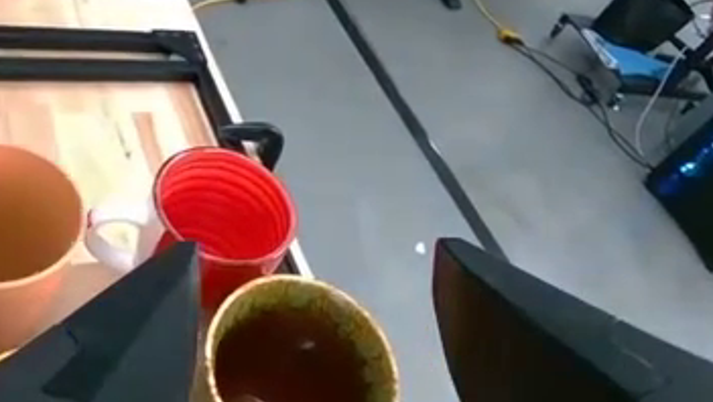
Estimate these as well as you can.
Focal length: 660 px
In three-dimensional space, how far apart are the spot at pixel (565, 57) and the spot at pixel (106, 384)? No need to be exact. 3.8 m
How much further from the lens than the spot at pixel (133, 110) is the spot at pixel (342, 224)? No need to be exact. 1.3 m
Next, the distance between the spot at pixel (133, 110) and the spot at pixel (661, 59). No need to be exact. 3.4 m
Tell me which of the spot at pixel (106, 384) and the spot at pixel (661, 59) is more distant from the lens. The spot at pixel (661, 59)
